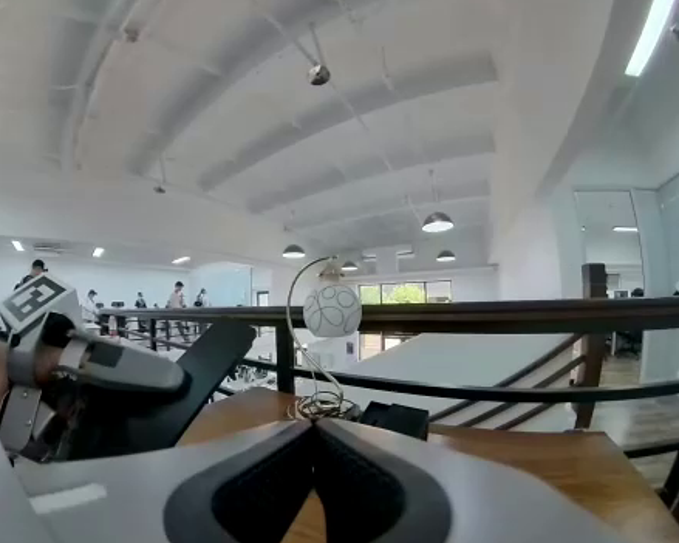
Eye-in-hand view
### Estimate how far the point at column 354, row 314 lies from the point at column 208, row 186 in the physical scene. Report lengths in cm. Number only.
585

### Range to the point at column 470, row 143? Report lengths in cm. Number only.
393

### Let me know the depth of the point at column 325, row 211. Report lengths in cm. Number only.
624

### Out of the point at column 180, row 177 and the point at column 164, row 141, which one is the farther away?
point at column 180, row 177

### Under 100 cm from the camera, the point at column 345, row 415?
Yep

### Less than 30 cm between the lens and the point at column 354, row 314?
Nope

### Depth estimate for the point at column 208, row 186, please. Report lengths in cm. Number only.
501

